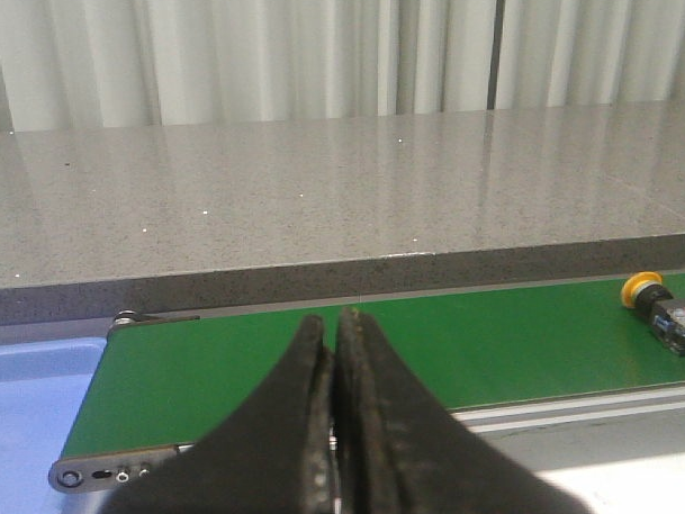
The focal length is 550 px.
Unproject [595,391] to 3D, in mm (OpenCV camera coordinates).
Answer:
(184, 98, 411)

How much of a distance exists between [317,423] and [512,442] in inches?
16.72

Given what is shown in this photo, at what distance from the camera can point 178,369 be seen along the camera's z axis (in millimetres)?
444

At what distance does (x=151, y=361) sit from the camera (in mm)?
453

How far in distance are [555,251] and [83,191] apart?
1.984 feet

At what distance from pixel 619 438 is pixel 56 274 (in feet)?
1.718

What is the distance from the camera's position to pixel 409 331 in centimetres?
48.2

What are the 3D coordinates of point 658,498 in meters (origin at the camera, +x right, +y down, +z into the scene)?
(0.229, 0.175, 0.412)

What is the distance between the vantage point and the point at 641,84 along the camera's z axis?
1.198 m

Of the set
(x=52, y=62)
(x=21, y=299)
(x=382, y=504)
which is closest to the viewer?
(x=382, y=504)

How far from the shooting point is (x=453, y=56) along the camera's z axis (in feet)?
3.664

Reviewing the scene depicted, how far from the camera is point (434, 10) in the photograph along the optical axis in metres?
1.046

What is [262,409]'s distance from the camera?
8.0cm

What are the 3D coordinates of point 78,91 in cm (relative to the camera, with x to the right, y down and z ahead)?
(-50.4, -31.6, 104.3)

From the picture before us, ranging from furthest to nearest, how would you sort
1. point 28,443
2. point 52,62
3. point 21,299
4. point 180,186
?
point 52,62 > point 180,186 > point 21,299 > point 28,443

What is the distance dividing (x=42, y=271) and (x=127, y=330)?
4.92 inches

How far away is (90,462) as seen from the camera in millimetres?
367

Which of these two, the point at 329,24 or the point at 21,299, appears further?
the point at 329,24

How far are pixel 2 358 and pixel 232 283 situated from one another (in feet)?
0.747

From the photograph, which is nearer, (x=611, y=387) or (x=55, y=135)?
(x=611, y=387)

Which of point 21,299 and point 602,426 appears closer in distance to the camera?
point 602,426

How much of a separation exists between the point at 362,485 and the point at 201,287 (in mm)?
485

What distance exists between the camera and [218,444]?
7.0cm
